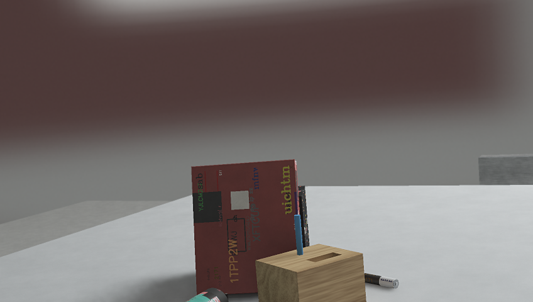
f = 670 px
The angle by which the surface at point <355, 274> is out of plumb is 0 deg.
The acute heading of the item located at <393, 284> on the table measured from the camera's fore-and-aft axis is 42 deg.
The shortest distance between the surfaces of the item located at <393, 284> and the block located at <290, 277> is 53 mm.
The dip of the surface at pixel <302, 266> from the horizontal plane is 0 deg.
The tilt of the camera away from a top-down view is 85 deg.
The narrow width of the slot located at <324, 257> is 14 mm.
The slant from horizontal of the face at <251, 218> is 77 deg.
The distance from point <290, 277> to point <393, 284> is 151 mm.
